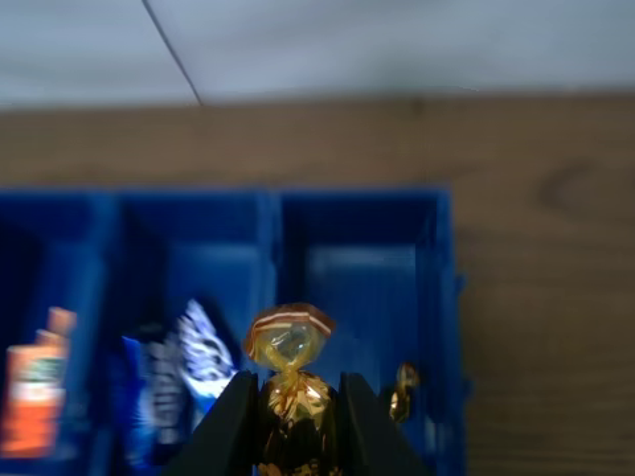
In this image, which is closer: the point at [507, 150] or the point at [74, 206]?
The point at [74, 206]

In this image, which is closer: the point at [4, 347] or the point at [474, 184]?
The point at [4, 347]

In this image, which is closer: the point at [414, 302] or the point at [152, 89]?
The point at [414, 302]

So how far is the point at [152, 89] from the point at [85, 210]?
14.5 centimeters

